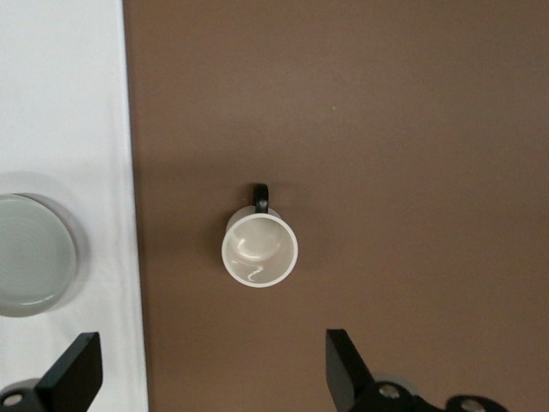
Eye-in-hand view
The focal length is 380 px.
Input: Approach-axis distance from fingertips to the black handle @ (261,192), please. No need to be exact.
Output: 36 centimeters
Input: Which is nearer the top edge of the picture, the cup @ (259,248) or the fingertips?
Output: the cup @ (259,248)
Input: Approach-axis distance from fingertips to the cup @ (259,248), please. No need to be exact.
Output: 39 centimeters
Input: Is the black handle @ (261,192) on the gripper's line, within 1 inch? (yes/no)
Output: no
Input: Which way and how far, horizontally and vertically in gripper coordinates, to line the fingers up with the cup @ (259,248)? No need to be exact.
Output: right by 4 centimeters, then down by 6 centimeters
